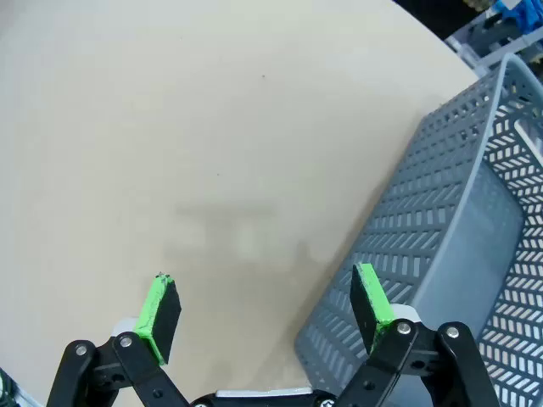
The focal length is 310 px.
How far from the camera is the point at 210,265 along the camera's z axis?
240 mm

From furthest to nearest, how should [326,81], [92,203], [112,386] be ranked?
[326,81], [92,203], [112,386]

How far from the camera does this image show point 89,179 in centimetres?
22.6

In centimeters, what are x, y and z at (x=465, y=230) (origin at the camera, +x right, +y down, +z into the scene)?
(20.4, 2.1, 28.1)

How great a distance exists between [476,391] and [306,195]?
0.207 m

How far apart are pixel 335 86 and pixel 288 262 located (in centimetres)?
16.6

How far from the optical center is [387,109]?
0.911ft

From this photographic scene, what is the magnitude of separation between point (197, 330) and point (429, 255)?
184mm

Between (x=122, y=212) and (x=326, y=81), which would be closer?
(x=122, y=212)

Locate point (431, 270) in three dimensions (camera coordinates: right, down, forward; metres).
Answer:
(0.076, 0.029, 0.133)

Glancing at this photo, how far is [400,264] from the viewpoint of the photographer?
0.162 meters

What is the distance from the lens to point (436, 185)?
0.571 feet

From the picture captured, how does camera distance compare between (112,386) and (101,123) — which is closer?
(112,386)

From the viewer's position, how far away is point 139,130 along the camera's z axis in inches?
9.32

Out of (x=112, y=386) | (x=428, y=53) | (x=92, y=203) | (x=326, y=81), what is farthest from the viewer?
(x=428, y=53)

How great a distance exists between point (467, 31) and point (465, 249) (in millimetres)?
1941

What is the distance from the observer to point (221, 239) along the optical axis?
24.3cm

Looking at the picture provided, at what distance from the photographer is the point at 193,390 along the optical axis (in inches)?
8.99

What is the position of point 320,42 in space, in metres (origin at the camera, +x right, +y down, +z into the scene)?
(0.047, -0.164, 0.271)

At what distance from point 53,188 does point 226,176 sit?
0.155m

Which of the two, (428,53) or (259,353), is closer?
(259,353)

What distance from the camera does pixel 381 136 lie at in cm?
27.4

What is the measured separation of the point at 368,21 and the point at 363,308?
0.305 meters
